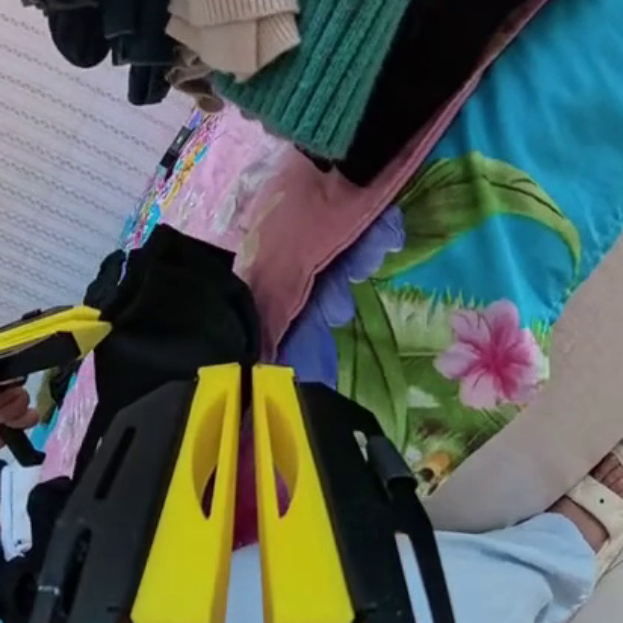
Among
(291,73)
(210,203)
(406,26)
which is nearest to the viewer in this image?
(291,73)

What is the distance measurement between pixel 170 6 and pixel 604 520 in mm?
729

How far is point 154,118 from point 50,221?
2.594 feet

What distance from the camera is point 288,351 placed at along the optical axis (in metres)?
0.27

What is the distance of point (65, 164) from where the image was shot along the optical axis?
1.90 meters

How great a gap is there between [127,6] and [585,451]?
63.2cm

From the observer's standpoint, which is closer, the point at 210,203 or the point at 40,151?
the point at 210,203

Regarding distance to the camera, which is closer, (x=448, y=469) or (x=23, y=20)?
(x=448, y=469)

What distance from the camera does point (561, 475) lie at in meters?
0.48

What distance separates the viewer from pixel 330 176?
295 millimetres

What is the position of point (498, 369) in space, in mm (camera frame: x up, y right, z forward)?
(-31, 108, 234)

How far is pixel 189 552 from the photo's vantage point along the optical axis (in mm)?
62

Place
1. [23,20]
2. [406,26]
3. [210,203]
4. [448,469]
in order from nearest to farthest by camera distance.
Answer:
[406,26], [448,469], [210,203], [23,20]

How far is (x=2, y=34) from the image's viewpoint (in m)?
1.47

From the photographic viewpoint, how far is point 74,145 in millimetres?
1872

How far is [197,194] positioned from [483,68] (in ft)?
1.97

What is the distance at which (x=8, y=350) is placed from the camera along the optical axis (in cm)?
24.3

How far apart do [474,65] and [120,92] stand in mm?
2103

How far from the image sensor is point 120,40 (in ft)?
0.71

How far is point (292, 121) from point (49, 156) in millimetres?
2240

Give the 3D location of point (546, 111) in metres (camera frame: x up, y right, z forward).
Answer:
(0.114, 0.133, 0.210)

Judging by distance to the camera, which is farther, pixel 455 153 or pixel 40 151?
pixel 40 151

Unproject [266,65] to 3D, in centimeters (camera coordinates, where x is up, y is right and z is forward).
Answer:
(11.9, -1.8, 18.8)
